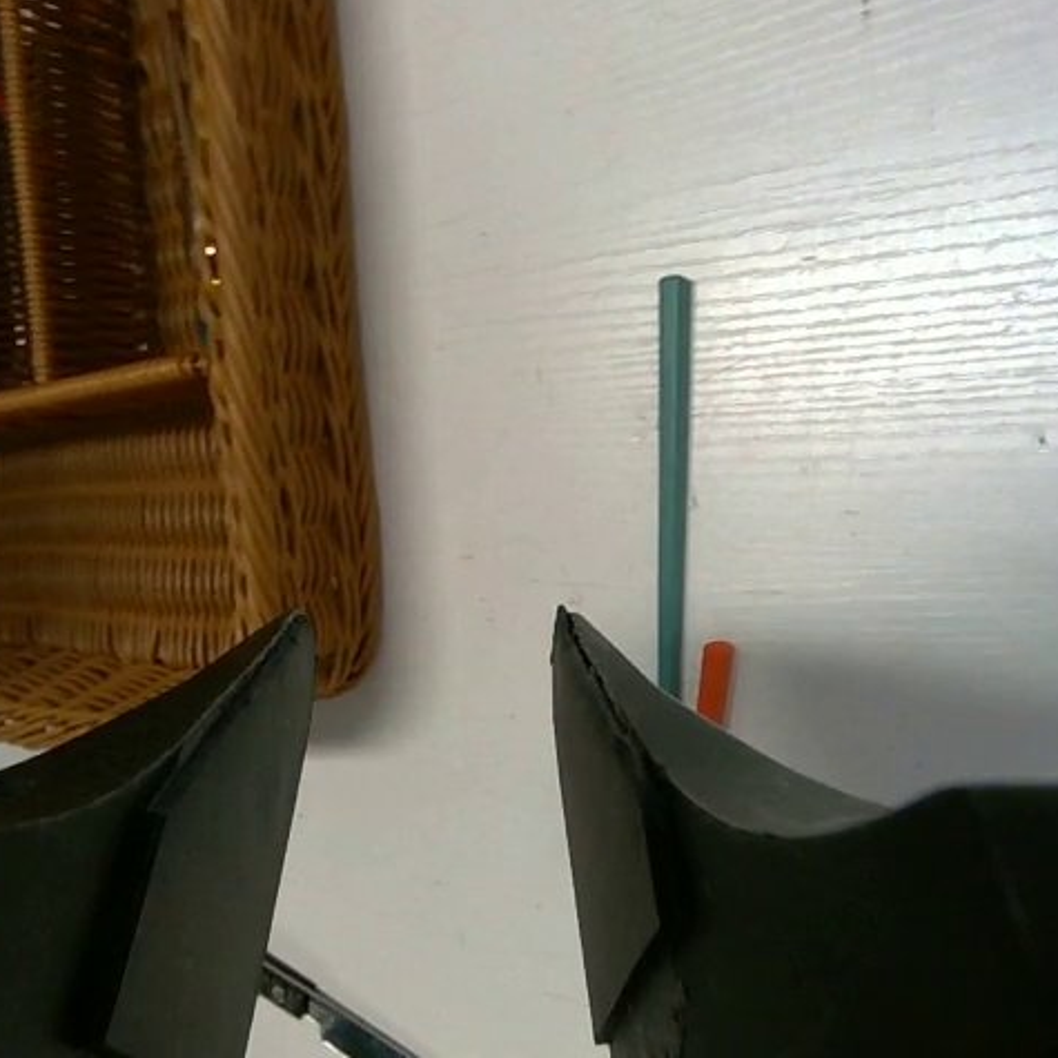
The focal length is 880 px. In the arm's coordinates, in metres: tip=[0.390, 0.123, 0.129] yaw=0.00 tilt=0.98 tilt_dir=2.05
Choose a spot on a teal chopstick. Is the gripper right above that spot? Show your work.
Teal chopstick: pixel (673, 491)
Spot straight below the gripper: (677, 578)
Error right in the image ≈ -0.001 m
Error up in the image ≈ 0.025 m
Image right, in the arm's axes = (cos(yaw), sin(yaw)) = (cos(0.00), sin(0.00)) = (1.000, 0.000)
Image up, in the arm's axes = (-sin(yaw), cos(yaw)) = (0.000, 1.000)
Move = error right × image right + error up × image up = -0.001 × (1.000, 0.000) + 0.025 × (0.000, 1.000) = (-0.001, 0.025) m
Goal = tip + move = (0.390, 0.123) + (-0.001, 0.025) = (0.389, 0.148) m
Length of the move = √((-0.001)² + 0.025²) = 0.025 m
Lined up (within 0.02 m)? 0.025 ≥ 0.02, so no
